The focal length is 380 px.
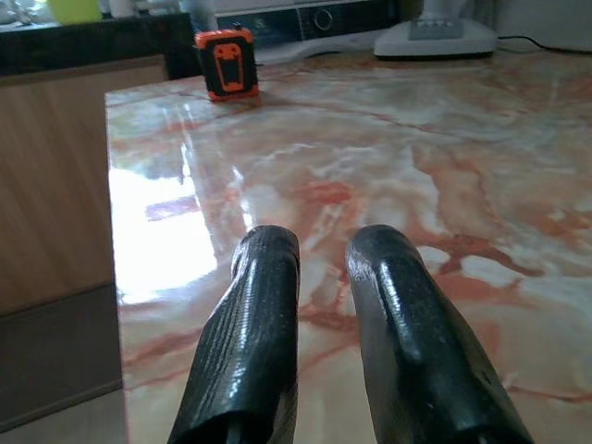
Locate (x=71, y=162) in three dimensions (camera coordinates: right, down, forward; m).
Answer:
(-0.623, -0.161, 1.012)

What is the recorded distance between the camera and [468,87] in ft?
1.727

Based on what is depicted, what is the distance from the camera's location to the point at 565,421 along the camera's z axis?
0.443ft

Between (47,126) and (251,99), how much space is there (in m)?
0.701

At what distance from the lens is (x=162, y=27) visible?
954mm

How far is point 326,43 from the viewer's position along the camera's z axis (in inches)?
39.27

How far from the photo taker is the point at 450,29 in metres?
0.708

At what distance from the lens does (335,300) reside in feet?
0.643

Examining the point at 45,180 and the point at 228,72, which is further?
the point at 45,180

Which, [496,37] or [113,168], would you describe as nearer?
[113,168]

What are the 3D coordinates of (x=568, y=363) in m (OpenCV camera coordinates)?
(0.112, 0.059, 0.154)

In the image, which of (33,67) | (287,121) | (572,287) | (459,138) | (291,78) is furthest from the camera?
(33,67)

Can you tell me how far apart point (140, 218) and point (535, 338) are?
264 millimetres

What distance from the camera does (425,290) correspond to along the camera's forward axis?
0.230 ft

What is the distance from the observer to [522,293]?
18.9cm

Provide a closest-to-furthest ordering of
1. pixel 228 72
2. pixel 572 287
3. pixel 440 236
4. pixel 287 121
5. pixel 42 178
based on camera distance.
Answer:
pixel 572 287 < pixel 440 236 < pixel 287 121 < pixel 228 72 < pixel 42 178

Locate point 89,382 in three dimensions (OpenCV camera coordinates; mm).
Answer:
(-528, 405, 928)

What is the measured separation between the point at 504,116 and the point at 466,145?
0.341ft

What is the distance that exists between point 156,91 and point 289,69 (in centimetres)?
25.6

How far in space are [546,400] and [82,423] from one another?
1.013 m

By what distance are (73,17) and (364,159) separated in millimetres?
995

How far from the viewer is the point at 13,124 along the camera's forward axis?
928 millimetres

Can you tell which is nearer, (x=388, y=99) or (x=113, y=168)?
(x=113, y=168)
